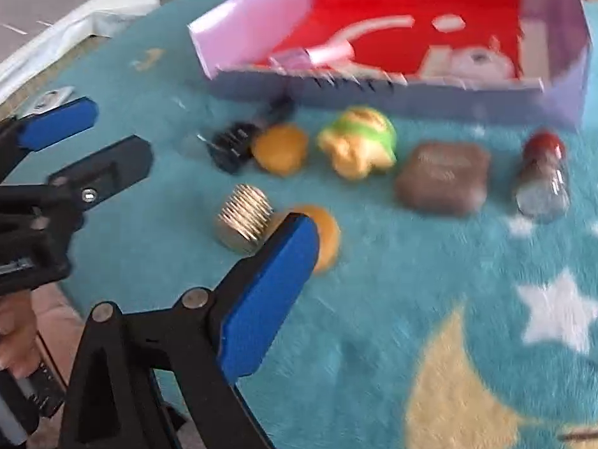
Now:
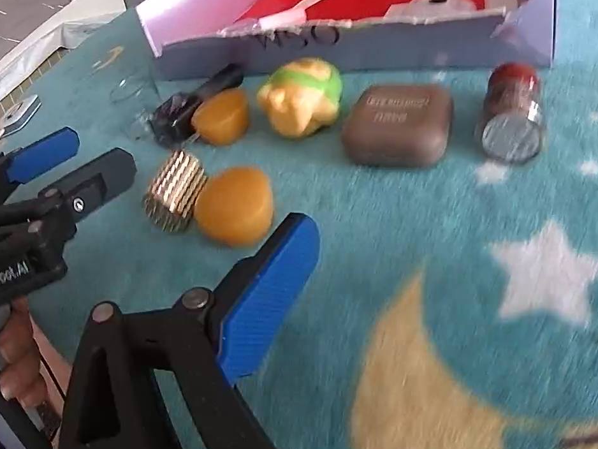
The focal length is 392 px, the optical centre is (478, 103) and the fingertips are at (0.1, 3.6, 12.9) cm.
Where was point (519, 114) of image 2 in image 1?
[549, 182]
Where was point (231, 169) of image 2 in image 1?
[300, 206]
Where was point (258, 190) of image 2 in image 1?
[327, 229]
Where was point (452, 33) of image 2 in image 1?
[493, 96]
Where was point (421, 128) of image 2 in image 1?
[467, 186]
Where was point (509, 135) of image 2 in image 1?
[538, 198]
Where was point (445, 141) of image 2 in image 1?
[485, 195]
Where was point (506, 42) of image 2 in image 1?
[538, 106]
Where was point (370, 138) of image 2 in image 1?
[424, 191]
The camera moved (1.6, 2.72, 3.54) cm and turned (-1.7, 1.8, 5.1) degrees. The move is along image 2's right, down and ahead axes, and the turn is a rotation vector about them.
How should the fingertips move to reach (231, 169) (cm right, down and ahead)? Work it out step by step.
In image 1: (300, 206)
Lens distortion: too large to triangulate
Estimated depth: about 14.6 cm
Right of the camera: about -10.9 cm
Down from the camera: about 2.9 cm
From the fingertips = (right, down, depth) - fingertips = (-10.9, 2.9, 14.6) - (0.1, 3.6, 12.9) = (-11.0, -0.7, 1.7) cm
Between the fingers? no
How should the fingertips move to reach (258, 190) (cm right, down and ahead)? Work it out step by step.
In image 1: (327, 229)
Lens distortion: too large to triangulate
Estimated depth: about 13.8 cm
Right of the camera: about -8.9 cm
Down from the camera: about 3.5 cm
From the fingertips = (right, down, depth) - fingertips = (-8.9, 3.5, 13.8) - (0.1, 3.6, 12.9) = (-9.0, -0.1, 0.9) cm
Between the fingers? no
